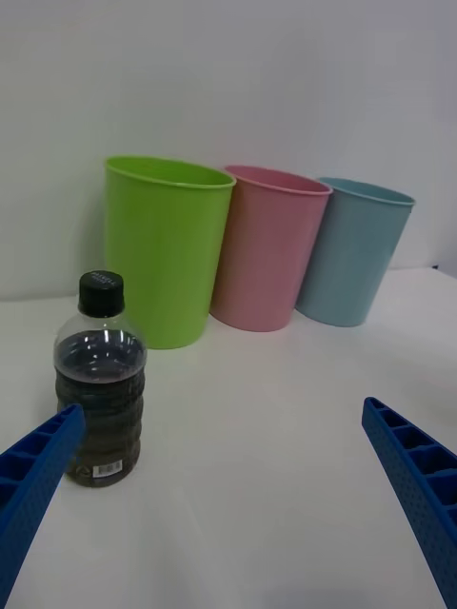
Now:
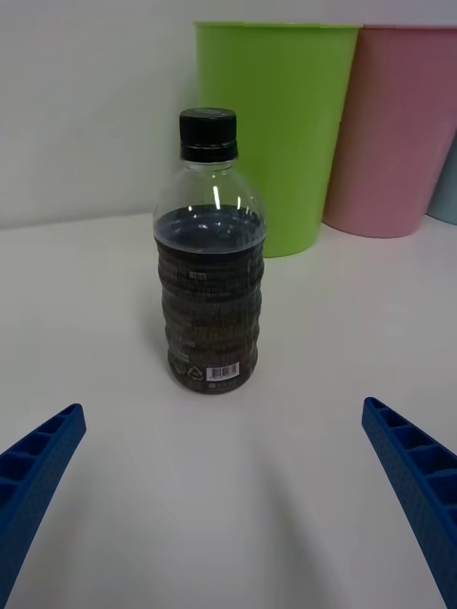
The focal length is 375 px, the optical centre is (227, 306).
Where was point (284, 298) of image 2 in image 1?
[170, 390]
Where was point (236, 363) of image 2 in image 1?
[119, 461]
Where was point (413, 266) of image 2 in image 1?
[279, 359]
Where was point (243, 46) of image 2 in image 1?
[142, 191]
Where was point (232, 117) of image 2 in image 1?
[120, 284]
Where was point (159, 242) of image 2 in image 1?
[57, 369]
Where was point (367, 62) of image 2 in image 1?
[242, 202]
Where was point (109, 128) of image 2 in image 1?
[19, 224]
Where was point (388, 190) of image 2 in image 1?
[261, 296]
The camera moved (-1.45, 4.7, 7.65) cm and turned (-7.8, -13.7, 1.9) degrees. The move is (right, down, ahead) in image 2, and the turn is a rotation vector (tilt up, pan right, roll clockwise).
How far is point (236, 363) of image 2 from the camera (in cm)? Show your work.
Same point in image 1: (119, 461)
Lens distortion: small
Corrected for the turn = (119, 461) rotated by (7.8, 13.7, -1.9) degrees = (218, 401)
Disparity in y = 401 − 363 = 38 px
Pixels from centre = 401 − 306 = 95 px
Depth = (focal length × move down − pixels from centre × move ahead) ÷ disparity = (375 × 4.7 − 95 × 7.65) ÷ 38 = (1762.5 − 726.75) ÷ 38 = 1035.75 ÷ 38 = 27.3 cm
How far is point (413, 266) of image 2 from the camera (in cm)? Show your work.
Same point in image 1: (279, 359)
Lens distortion: small
Corrected for the turn = (279, 359) rotated by (7.8, 13.7, -1.9) degrees = (376, 306)
Disparity in y = 306 − 266 = 40 px
Pixels from centre = 306 − 306 = 0 px
Depth = (focal length × move down − pixels from centre × move ahead) ÷ disparity = (375 × 4.7 − 0 × 7.65) ÷ 40 = (1762.5 − 0) ÷ 40 = 1762.5 ÷ 40 = 44.1 cm
